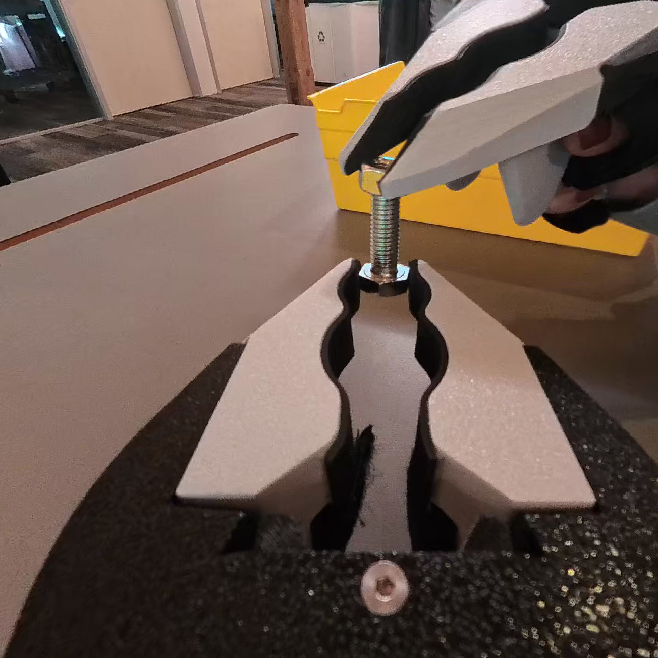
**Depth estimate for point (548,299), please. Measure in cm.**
26.1 centimeters

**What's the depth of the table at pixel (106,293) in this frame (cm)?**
32.3 centimeters

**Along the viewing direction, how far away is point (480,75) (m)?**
0.133 meters

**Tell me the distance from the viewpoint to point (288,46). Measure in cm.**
326.6 centimeters

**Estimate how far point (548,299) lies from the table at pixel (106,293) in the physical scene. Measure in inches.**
12.5 inches

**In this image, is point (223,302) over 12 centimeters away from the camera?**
Yes

